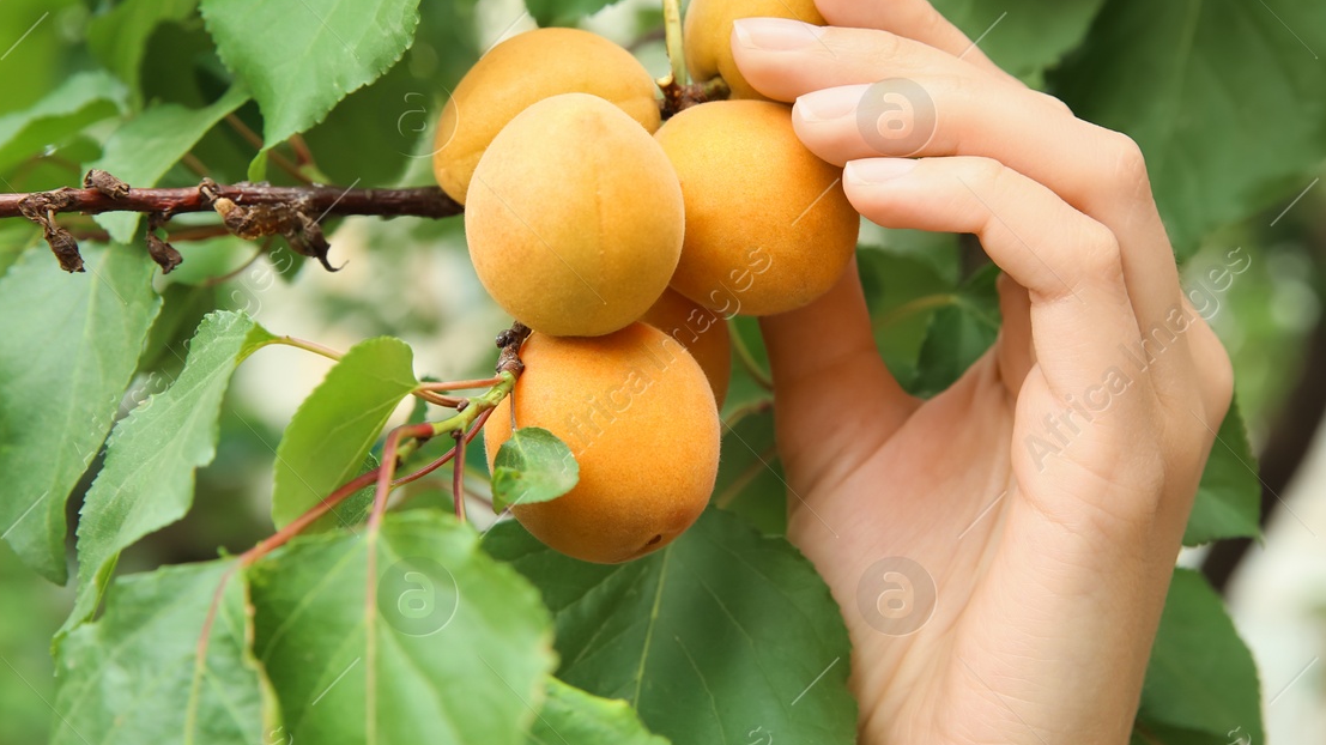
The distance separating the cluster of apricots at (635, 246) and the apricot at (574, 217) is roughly 1.2 cm.
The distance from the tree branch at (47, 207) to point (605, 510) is 12.2 cm.
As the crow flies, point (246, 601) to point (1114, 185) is 18.4 cm.
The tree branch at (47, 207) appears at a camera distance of 31.1 cm.
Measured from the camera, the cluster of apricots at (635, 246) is 29.1 cm away.
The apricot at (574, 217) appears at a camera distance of 28.8 cm.
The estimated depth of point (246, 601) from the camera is 27.2 cm.
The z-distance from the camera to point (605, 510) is 29.6 cm.
